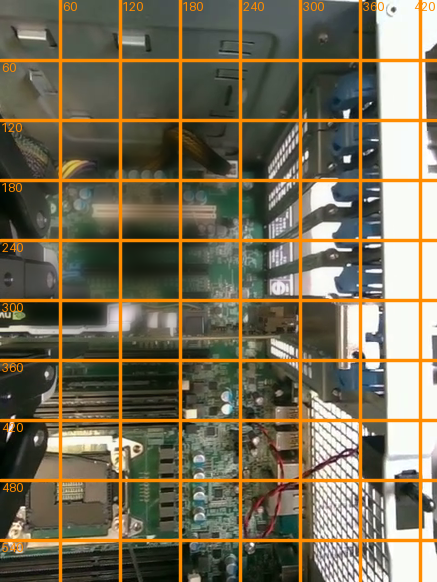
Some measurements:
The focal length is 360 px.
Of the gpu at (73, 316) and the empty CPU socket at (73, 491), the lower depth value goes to the gpu.
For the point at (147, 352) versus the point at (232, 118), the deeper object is the point at (147, 352).
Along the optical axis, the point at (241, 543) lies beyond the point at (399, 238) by 14 centimeters.
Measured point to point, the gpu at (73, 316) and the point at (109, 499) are 19 centimeters apart.
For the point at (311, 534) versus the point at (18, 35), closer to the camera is the point at (18, 35).
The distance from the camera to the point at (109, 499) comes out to 25 centimeters.
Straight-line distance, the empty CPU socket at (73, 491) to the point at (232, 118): 27 centimeters.
